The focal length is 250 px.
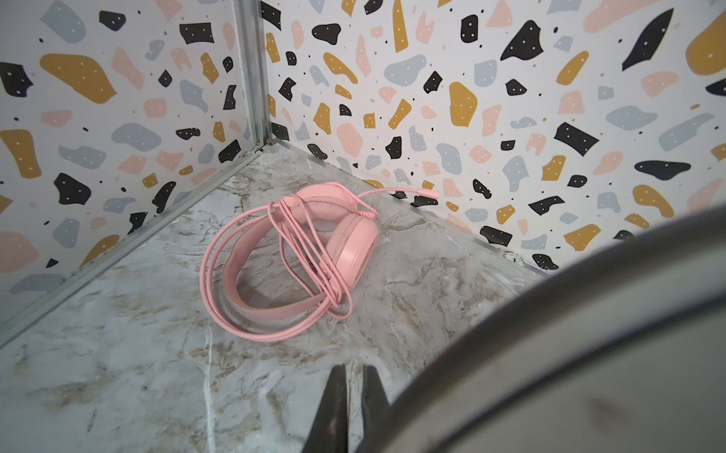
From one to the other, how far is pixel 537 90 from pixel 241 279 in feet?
1.52

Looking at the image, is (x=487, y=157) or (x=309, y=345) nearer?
(x=309, y=345)

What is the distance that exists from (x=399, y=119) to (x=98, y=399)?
1.661 ft

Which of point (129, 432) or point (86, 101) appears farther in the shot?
point (86, 101)

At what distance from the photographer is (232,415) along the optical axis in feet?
0.86

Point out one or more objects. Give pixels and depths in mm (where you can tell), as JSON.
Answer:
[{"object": "blurred grey band", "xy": [550, 333]}, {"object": "pink over-ear headset", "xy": [345, 242], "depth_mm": 298}]

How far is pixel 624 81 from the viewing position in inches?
11.85

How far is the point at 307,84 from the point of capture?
0.47 meters

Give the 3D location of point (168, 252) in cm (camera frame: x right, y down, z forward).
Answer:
(-26.2, 1.8, 35.2)

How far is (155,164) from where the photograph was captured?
39.9 centimetres

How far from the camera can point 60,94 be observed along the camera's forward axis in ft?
0.91

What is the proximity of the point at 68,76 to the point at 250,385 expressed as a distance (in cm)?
37.2

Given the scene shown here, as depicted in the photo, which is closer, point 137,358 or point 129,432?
point 129,432

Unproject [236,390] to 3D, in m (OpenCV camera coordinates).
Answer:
(-0.132, 0.154, 0.275)

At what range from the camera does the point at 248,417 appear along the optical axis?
0.26 meters

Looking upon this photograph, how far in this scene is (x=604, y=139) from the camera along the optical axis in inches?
13.42

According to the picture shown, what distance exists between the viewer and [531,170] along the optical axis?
0.40 metres

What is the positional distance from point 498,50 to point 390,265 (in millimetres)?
309
